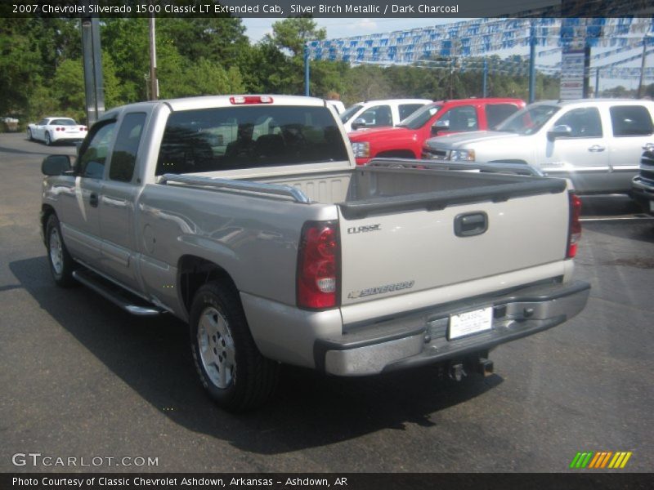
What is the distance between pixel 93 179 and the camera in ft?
19.3

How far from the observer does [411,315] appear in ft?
12.1

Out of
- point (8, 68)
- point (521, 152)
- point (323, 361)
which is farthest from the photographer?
point (8, 68)

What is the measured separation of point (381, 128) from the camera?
1448 centimetres

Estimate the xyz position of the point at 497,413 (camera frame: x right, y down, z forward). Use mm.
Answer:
(1012, 1002, 4129)

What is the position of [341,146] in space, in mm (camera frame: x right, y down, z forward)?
(122, -843, 5953)

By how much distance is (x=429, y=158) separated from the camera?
38.4ft

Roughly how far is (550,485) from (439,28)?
66.8 feet

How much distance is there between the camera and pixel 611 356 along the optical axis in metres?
5.05

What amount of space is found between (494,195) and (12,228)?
9.02 metres

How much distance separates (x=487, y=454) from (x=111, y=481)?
1.92 meters

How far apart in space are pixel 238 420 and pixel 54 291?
3740 millimetres

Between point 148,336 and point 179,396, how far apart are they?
1328mm

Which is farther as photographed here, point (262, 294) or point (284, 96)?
point (284, 96)

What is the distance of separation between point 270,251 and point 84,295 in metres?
3.94

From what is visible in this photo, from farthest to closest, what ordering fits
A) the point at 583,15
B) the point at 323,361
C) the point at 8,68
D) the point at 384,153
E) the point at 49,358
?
the point at 8,68
the point at 583,15
the point at 384,153
the point at 49,358
the point at 323,361

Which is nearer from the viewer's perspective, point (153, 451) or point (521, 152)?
point (153, 451)

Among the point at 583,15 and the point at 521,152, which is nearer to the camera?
the point at 521,152

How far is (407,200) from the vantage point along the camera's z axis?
356 centimetres

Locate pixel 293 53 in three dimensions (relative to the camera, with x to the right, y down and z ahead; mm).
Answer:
(-2122, -12285, 44562)

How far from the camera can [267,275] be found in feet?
11.9

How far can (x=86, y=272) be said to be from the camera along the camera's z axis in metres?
6.52

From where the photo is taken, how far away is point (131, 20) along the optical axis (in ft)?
149
